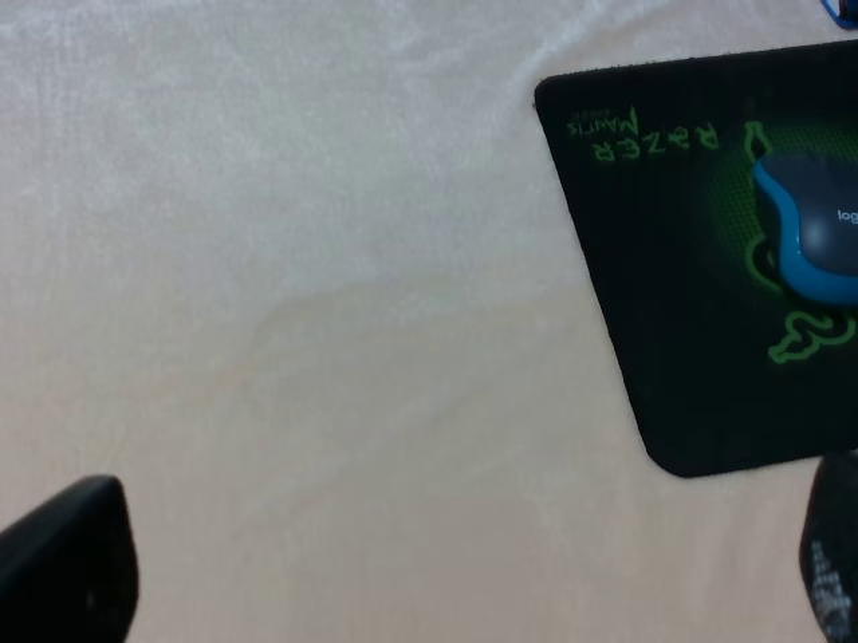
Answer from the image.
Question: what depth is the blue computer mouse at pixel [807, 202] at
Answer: 392 millimetres

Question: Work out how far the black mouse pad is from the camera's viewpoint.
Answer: 384 millimetres

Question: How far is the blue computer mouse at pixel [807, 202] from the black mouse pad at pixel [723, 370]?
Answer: 91 millimetres

